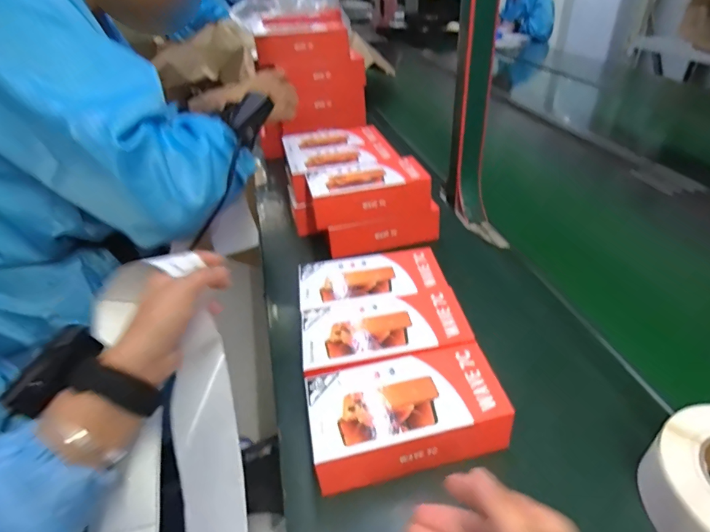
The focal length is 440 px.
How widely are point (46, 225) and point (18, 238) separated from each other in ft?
0.20

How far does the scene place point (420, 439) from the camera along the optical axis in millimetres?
383

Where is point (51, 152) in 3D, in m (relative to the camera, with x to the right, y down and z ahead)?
(-0.289, -0.109, 0.456)

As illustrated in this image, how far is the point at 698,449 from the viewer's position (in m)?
0.34

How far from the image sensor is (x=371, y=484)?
0.40m

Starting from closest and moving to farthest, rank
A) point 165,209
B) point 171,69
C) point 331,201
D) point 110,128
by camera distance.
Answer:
point 110,128
point 165,209
point 331,201
point 171,69

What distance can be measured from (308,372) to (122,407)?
163 millimetres

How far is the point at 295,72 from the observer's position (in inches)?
34.75

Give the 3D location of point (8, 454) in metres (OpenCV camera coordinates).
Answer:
(-0.219, 0.120, 0.305)

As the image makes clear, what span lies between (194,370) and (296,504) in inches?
5.92

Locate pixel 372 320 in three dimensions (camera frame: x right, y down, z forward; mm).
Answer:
(21, 61, 500)

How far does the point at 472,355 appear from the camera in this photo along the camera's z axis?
17.50 inches

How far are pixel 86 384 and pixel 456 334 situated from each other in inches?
12.80

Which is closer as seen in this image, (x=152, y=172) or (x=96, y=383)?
(x=96, y=383)

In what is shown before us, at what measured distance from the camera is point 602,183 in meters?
2.17

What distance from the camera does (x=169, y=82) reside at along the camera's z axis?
6.284 feet

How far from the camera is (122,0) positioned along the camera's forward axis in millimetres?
586

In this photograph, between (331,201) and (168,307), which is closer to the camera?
(168,307)

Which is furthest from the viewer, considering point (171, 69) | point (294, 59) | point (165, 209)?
point (171, 69)

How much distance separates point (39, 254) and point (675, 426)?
2.321 ft

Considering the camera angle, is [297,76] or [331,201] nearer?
[331,201]

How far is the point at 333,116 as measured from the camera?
3.101 ft

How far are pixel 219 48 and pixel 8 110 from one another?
1.44 m
